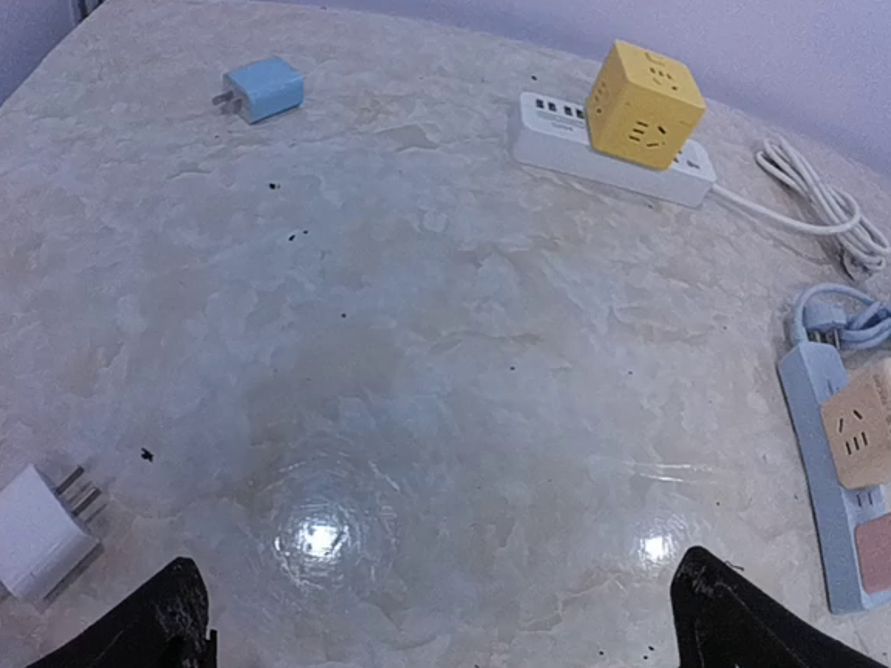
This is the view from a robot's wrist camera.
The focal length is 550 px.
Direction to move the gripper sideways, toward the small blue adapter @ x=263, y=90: left.
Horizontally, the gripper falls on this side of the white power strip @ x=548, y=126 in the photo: left
